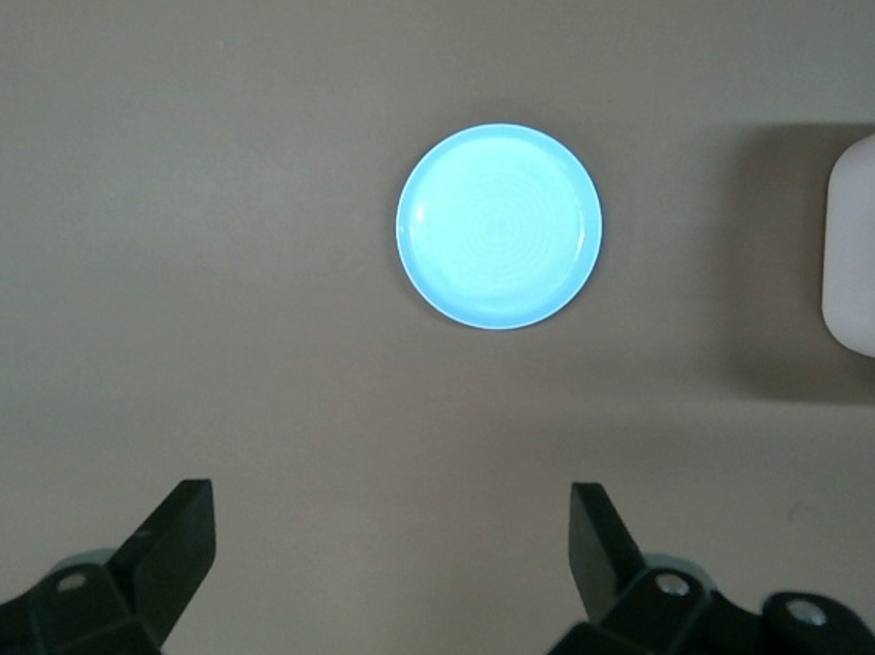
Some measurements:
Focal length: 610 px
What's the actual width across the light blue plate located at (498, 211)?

18.5 centimetres.

